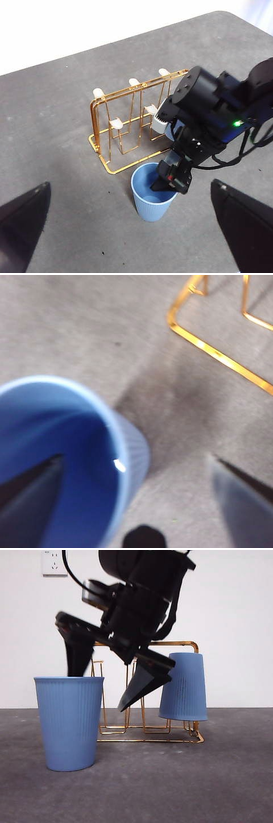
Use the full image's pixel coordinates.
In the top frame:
What is the distance between the camera and the rack at pixel <138, 86>? Answer: roughly 20.4 in
What is the distance between the camera and the spot at <70, 47>? Answer: roughly 33.7 in
What is the distance between the camera and the spot at <120, 257>? Answer: roughly 18.6 in
What is the distance between the camera and the spot at <124, 207>? Answer: roughly 21.0 in
